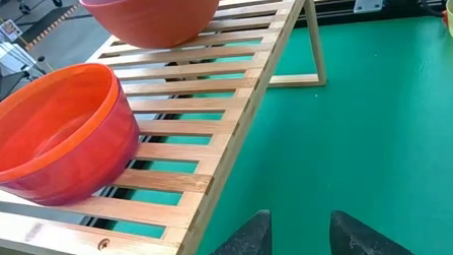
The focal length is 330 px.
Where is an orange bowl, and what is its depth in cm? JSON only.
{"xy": [157, 19], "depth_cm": 30.5}
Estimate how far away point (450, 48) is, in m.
0.510
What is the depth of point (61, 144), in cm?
20.5
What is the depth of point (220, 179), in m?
0.236
